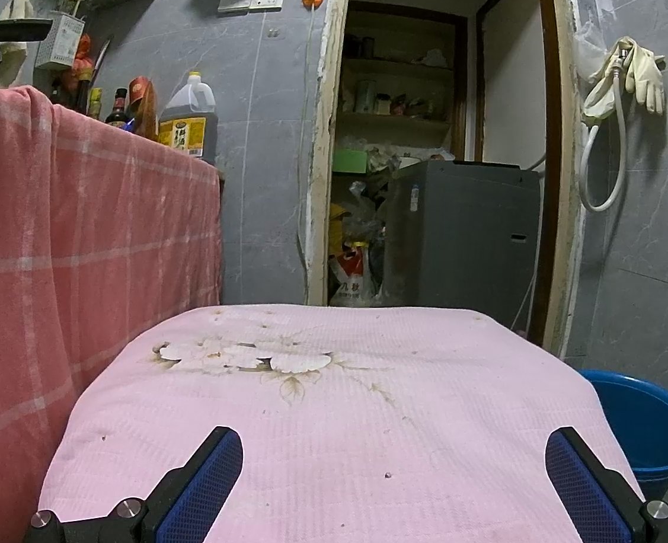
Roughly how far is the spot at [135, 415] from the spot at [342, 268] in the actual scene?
162.0 centimeters

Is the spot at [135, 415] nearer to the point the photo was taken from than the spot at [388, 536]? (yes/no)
no

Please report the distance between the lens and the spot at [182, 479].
7.5 centimeters

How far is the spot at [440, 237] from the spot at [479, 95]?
122.7 centimeters

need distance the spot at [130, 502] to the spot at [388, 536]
10.8 centimeters

